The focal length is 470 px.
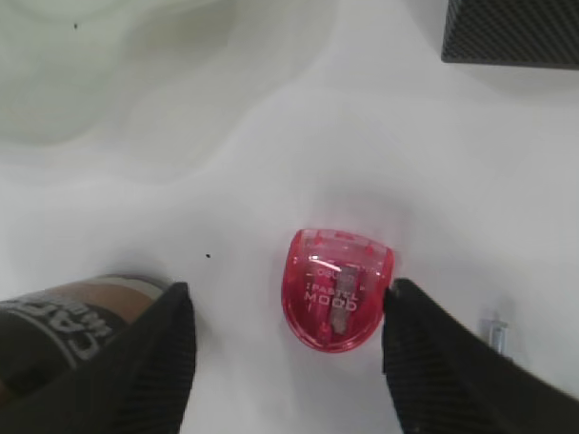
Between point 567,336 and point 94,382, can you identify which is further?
point 567,336

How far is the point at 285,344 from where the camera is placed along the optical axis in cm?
18.2

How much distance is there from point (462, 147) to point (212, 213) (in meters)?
0.098

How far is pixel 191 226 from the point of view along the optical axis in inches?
7.47

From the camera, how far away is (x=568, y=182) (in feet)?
0.524

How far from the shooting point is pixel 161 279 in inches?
7.59

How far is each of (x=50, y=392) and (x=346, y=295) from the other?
0.100 m

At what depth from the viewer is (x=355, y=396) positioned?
17.6 cm

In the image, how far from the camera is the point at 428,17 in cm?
16.9

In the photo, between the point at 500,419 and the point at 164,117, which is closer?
the point at 500,419

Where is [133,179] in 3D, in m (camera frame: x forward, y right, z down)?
(0.195, -0.065, -0.016)

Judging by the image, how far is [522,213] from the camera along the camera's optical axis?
0.535 feet

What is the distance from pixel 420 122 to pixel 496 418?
0.124 metres

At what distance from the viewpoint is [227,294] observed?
0.187 meters

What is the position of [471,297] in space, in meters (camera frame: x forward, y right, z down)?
(0.167, 0.064, 0.028)

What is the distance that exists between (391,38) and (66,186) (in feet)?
0.484

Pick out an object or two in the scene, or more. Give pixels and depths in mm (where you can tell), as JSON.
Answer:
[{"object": "pink pencil sharpener", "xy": [337, 288], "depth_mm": 157}, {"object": "black mesh pen holder", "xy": [521, 24]}]

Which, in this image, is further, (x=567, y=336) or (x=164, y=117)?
(x=164, y=117)
